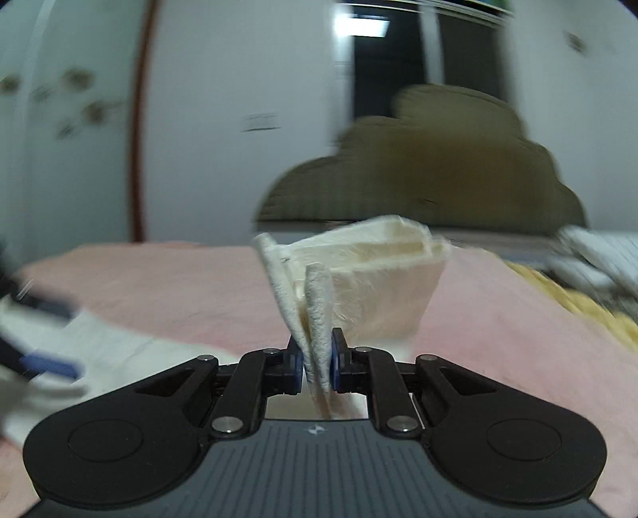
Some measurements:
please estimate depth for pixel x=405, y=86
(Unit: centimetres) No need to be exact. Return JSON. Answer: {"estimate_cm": 131}
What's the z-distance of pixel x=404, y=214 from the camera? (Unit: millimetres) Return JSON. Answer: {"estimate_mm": 1386}
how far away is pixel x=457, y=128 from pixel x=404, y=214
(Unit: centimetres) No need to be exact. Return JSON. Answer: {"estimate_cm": 54}
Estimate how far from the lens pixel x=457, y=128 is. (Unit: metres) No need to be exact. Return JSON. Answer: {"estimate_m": 1.25}
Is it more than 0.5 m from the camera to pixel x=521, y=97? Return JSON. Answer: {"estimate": true}
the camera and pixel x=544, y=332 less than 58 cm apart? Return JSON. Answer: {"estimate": true}
